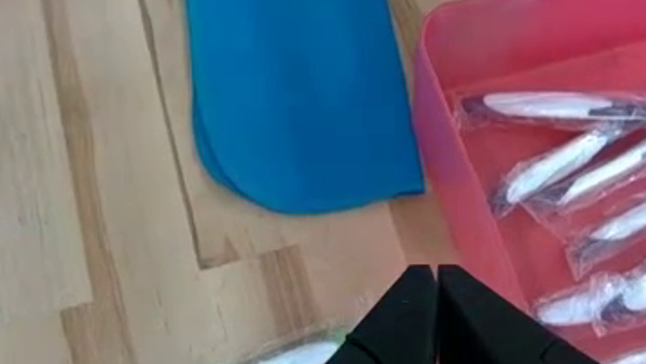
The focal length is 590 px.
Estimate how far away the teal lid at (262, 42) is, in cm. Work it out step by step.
True span ≈ 10.0 cm
Edge pixels: (190, 55), (392, 19)
Span in the image = √((392 − 190)² + (55 − 19)²) = 205 px
Depth = focal length × true span ÷ span in the image = 590 × 10.0 ÷ 205 = 28.8 cm
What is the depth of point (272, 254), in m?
0.259
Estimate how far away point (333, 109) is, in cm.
28.0
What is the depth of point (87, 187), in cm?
25.6
